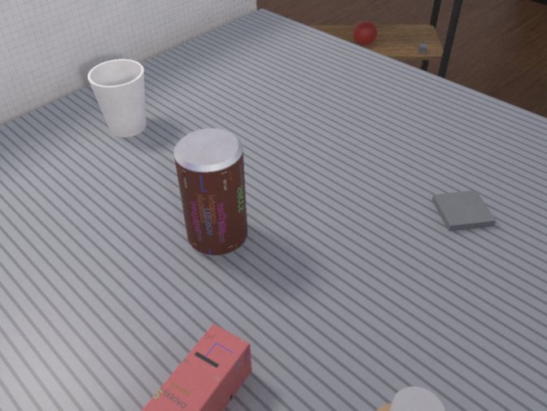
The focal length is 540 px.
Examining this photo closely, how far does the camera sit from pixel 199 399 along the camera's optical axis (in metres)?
0.409

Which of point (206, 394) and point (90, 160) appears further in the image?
point (90, 160)

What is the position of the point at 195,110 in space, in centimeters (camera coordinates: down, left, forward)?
(-13.6, 11.2, 77.8)

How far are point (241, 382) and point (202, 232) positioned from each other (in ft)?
0.511

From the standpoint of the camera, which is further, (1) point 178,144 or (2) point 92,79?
(2) point 92,79

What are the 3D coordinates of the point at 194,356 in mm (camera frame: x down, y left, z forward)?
(122, 64, 435)

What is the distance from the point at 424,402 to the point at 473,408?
0.518 feet

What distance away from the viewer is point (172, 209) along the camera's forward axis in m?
0.627

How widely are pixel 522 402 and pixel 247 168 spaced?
1.266 feet

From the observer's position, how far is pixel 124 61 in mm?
718

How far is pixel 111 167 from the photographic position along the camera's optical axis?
68.4 centimetres

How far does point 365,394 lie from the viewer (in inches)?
18.11

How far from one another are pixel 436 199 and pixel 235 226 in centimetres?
23.5

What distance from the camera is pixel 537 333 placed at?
504 millimetres

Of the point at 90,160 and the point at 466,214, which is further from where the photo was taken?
the point at 90,160

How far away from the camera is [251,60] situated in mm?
882

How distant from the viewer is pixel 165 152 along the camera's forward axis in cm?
70.6
